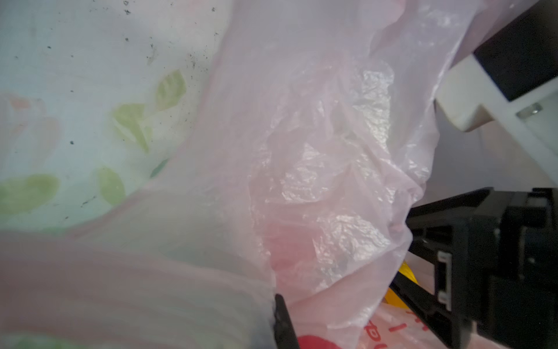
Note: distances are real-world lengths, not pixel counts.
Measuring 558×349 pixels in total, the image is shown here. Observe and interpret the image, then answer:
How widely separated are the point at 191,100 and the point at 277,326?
140 millimetres

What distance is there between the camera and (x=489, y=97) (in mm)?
74

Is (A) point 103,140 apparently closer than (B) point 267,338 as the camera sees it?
No

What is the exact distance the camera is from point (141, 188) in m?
0.121

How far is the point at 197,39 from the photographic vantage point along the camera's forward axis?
0.149 meters

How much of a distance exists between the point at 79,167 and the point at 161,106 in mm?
57

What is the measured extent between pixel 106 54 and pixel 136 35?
0.024m

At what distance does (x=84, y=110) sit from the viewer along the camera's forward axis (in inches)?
4.54

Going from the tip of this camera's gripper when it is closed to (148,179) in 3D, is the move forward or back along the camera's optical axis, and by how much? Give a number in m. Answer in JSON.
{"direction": "forward", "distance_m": 0.029}

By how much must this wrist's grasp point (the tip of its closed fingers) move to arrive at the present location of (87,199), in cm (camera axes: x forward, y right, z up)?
(1.6, -10.4, 4.5)

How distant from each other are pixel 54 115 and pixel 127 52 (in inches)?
2.21

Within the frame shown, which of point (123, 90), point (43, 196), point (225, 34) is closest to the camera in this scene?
point (43, 196)

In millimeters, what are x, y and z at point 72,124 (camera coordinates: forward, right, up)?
(112, -115, 35)

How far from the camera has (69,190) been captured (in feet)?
0.353

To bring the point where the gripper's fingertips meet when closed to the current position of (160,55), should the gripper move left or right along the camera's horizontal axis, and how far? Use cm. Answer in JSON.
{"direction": "left", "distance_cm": 7.8}

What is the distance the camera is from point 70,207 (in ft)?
0.350

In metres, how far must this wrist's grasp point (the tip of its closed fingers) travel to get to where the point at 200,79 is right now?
0.147

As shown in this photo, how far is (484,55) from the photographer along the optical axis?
0.075 meters

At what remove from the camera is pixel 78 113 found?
0.114 meters

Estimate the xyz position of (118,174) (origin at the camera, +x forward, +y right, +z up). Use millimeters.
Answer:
(117, -92, 8)

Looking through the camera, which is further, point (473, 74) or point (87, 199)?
point (87, 199)

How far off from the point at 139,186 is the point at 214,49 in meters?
0.112

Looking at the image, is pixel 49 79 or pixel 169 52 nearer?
pixel 49 79

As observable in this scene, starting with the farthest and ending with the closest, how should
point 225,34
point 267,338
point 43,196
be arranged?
point 225,34
point 43,196
point 267,338

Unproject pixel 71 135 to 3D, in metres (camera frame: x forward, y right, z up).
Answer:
(0.111, -0.114, 0.029)

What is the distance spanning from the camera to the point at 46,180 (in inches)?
4.11
